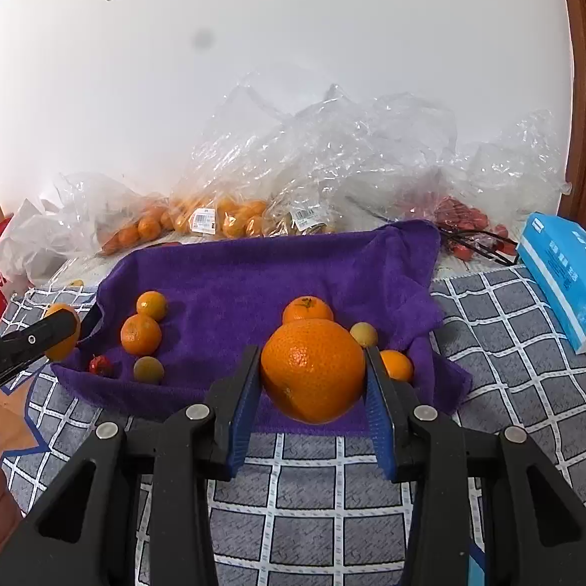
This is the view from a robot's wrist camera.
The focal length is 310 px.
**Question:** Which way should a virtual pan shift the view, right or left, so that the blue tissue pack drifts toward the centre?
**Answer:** right

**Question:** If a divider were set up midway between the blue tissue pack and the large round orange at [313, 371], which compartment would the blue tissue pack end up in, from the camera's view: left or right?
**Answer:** right

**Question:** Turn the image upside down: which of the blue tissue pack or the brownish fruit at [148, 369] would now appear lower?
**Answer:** the blue tissue pack

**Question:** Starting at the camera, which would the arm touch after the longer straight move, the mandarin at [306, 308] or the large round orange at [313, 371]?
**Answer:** the mandarin

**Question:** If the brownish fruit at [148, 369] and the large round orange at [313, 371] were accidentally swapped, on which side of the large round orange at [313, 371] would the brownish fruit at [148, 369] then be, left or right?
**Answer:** right

